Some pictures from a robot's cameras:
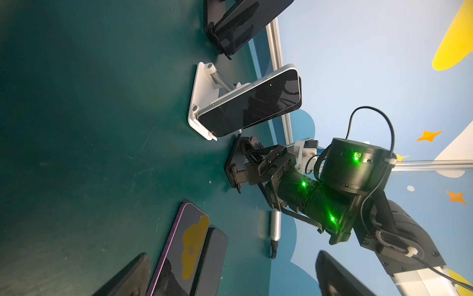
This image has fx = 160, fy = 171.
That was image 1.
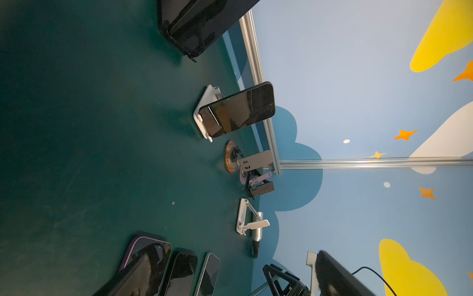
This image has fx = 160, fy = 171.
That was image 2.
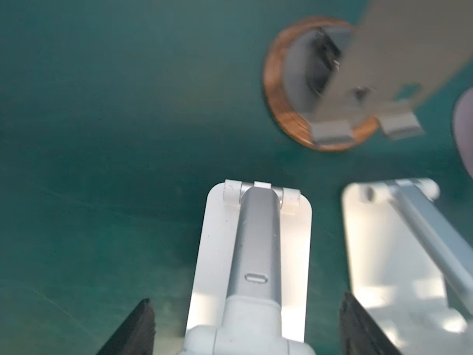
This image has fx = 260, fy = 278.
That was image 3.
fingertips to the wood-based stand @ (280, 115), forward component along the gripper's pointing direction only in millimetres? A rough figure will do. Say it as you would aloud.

One hundred sixteen millimetres

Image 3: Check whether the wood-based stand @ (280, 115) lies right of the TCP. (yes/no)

Yes

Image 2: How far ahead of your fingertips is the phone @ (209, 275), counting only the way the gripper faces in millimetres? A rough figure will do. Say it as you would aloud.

One hundred sixty-six millimetres

